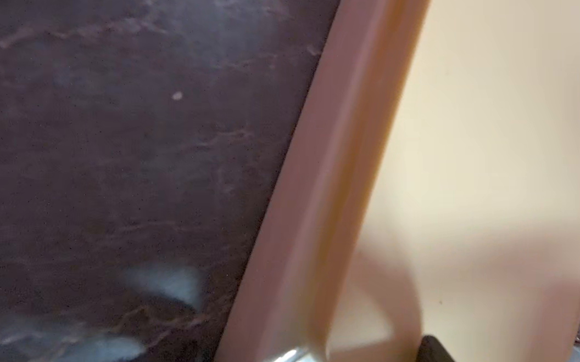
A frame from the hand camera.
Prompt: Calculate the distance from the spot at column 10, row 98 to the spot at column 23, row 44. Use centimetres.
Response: 1.0 centimeters

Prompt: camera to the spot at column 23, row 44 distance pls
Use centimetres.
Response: 7.3 centimeters

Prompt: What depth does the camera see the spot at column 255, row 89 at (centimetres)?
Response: 9.7 centimeters

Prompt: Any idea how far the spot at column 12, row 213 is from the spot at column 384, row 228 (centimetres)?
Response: 7.9 centimeters

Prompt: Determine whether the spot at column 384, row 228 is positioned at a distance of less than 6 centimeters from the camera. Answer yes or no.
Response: no

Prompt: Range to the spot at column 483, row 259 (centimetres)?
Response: 10.9 centimeters

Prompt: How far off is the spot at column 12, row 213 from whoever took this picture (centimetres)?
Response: 7.8 centimeters

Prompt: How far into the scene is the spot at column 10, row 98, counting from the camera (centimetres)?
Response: 7.4 centimeters

